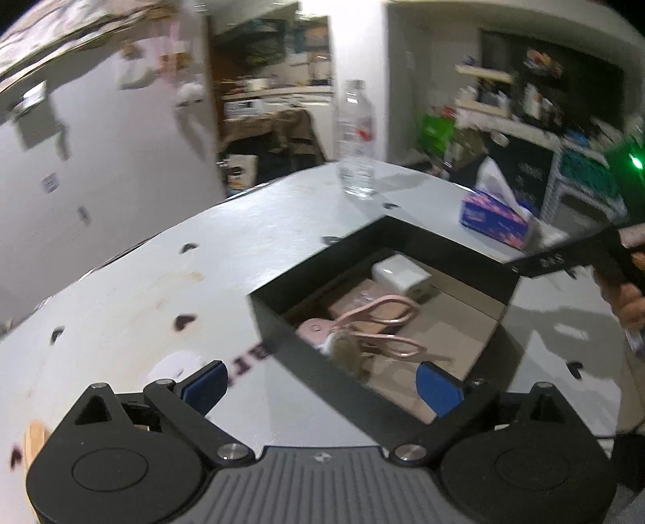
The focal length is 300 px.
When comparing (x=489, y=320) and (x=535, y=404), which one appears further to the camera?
(x=489, y=320)

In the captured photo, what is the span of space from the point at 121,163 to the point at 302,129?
749 mm

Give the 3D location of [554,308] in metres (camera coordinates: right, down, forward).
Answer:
(0.292, 0.018, 0.295)

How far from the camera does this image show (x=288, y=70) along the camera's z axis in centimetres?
233.8

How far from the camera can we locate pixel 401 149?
68.22 inches

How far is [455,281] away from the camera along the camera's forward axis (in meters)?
0.31

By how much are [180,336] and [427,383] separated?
0.872 feet

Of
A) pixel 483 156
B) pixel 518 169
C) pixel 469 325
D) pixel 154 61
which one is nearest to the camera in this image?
pixel 469 325

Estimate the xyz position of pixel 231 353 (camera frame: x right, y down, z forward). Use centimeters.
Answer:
(-8.7, 5.7, 28.0)

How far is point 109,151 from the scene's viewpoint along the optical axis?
2.447 ft

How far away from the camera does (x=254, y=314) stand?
252mm

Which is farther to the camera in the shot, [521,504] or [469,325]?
[469,325]

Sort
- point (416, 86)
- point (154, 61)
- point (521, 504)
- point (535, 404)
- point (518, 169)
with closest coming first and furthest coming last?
1. point (521, 504)
2. point (535, 404)
3. point (154, 61)
4. point (518, 169)
5. point (416, 86)

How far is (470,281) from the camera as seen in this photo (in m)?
0.29

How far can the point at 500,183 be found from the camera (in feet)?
1.19

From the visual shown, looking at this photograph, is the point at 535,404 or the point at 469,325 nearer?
the point at 535,404

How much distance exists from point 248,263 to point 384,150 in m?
1.61

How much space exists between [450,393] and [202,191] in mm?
1211

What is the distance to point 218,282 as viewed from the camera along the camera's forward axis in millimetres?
366

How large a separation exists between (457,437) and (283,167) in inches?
49.39

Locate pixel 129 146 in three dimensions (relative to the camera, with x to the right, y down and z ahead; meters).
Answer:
(-0.665, -0.510, 0.793)

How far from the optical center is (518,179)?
1220mm

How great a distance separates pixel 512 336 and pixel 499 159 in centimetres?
143.5
